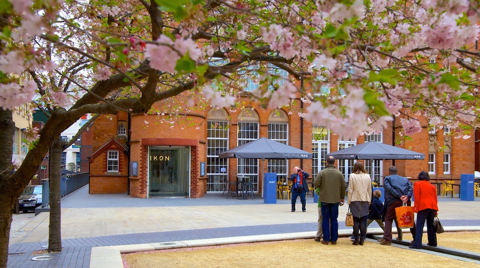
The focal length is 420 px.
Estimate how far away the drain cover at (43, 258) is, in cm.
746.5
